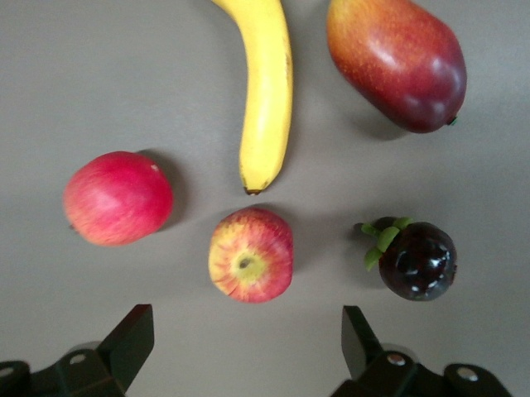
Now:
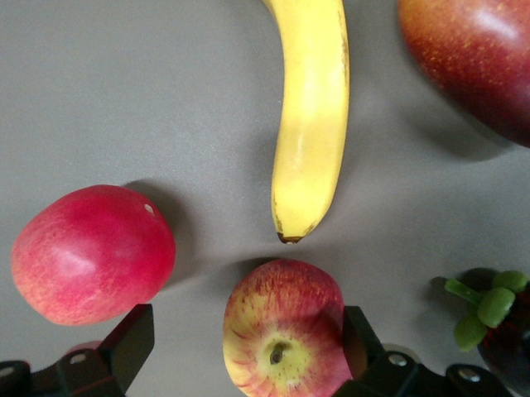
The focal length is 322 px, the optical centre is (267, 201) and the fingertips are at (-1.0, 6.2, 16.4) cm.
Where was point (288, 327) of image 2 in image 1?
[254, 246]
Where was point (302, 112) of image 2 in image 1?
[259, 104]
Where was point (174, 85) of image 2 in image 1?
[172, 80]
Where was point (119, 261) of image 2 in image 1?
[136, 200]
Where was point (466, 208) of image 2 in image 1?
[378, 175]
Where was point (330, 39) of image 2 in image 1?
[278, 55]
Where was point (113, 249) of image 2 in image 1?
[131, 192]
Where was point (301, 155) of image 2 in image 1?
[258, 133]
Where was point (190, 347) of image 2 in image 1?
[183, 273]
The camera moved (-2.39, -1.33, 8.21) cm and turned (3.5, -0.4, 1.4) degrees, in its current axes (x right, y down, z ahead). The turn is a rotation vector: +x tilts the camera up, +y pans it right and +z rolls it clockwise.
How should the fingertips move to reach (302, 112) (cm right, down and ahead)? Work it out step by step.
In image 1: (259, 104)
Lens distortion: small
With the camera's turn undone = (259, 104) rotated by (-3.5, 0.4, -1.4) degrees = (259, 125)
Parallax in x = 259 - 302 = -43 px
Pixels from centre = 259 - 267 = -8 px
Depth = (focal length * move right - pixels from centre * move ahead) / parallax = (322 * (-2.39) - (-8) * 8.21) / (-43) = (-769.58 - (-65.68)) / (-43) = -703.9 / (-43) = 16.4 cm
Right of the camera = (x - centre x) * depth / focal length = (302 - 267) * 16.4 / 322 = 1.8 cm
Down from the camera = (y - centre y) * depth / focal length = (112 - 201) * 16.4 / 322 = -4.5 cm
From the fingertips = (right, down, depth) - fingertips = (1.8, -4.5, 16.4) - (-1.0, 6.2, 16.4) = (2.8, -10.7, 0.0) cm
Between the fingers? no
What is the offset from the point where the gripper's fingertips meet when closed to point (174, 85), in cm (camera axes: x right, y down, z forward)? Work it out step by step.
In image 1: (172, 80)
Lens distortion: small
With the camera's turn undone = (172, 80) rotated by (-3.5, 0.4, -1.4) degrees = (174, 104)
Parallax in y = 104 - 85 = 19 px
Pixels from centre = 104 - 201 = -97 px
Depth = (focal length * move down - pixels from centre * move ahead) / parallax = (322 * (-1.33) - (-97) * 8.21) / 19 = (-428.26 - (-796.37)) / 19 = 368.11 / 19 = 19.4 cm
Right of the camera = (x - centre x) * depth / focal length = (174 - 267) * 19.4 / 322 = -5.6 cm
Down from the camera = (y - centre y) * depth / focal length = (85 - 201) * 19.4 / 322 = -7.0 cm
From the fingertips = (right, down, depth) - fingertips = (-5.6, -7.0, 19.4) - (-1.0, 6.2, 16.4) = (-4.6, -13.2, 3.0) cm
Between the fingers? no
